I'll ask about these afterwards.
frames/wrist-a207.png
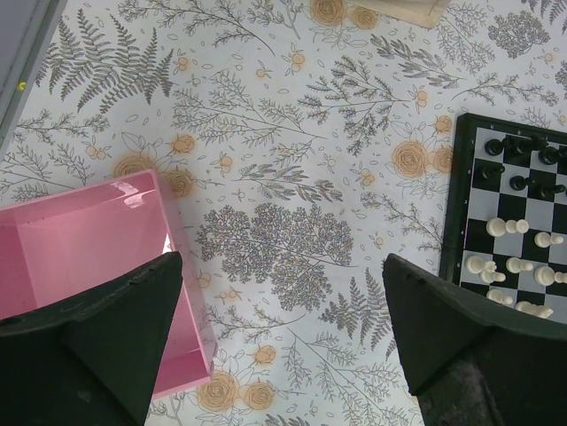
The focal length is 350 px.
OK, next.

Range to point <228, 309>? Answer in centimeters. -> about 33.4 centimeters
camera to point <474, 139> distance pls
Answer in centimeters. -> about 35.6 centimeters
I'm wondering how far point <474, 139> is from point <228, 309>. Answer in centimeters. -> about 30.5 centimeters
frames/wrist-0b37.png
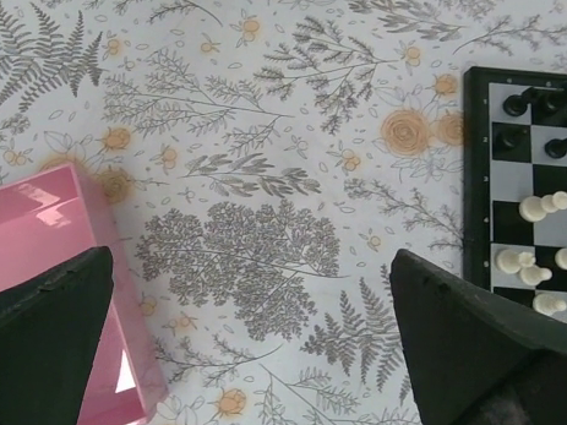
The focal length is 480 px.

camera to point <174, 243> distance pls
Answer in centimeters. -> about 36.4 centimeters
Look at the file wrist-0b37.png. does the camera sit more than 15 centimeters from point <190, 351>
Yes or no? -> yes
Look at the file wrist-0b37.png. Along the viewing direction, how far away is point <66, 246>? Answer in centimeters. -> about 35.5 centimeters
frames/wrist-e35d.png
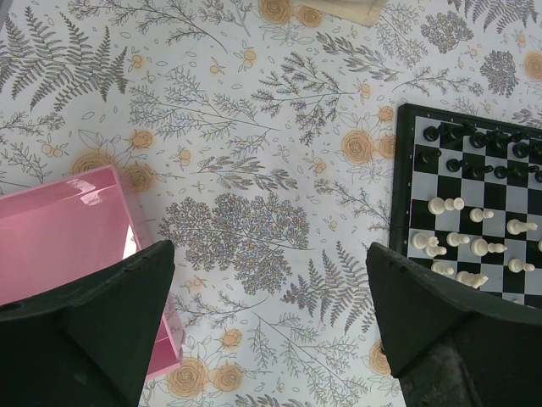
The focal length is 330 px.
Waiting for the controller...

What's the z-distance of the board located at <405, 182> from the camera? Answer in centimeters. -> about 36.9 centimeters
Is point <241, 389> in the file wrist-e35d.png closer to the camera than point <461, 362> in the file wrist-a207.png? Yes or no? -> no
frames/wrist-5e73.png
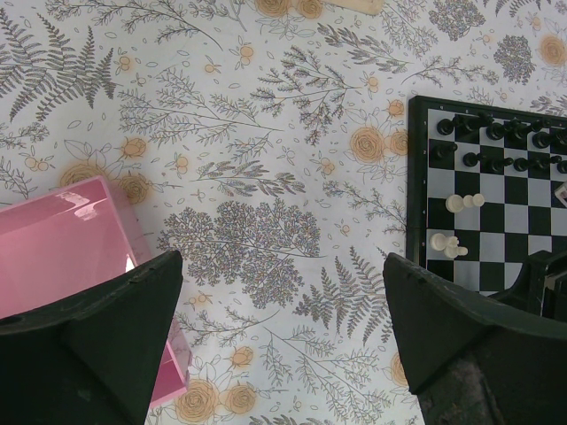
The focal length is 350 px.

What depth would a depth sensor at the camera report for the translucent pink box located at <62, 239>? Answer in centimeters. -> about 30.0 centimeters
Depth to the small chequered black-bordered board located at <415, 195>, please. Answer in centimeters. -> about 36.0 centimeters
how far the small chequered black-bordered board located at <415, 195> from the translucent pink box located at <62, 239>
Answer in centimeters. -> about 33.9 centimeters
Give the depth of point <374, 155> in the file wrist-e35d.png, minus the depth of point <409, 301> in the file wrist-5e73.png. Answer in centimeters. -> 26.4 centimeters
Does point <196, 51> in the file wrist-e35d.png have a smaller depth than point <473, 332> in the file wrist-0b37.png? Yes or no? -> no
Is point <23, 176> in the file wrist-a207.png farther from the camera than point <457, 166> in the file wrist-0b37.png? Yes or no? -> no
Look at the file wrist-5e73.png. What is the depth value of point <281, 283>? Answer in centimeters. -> about 33.8 centimeters
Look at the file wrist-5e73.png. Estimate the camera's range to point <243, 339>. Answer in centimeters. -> about 32.7 centimeters
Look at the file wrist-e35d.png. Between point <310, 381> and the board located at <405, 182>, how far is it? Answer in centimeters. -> about 23.9 centimeters
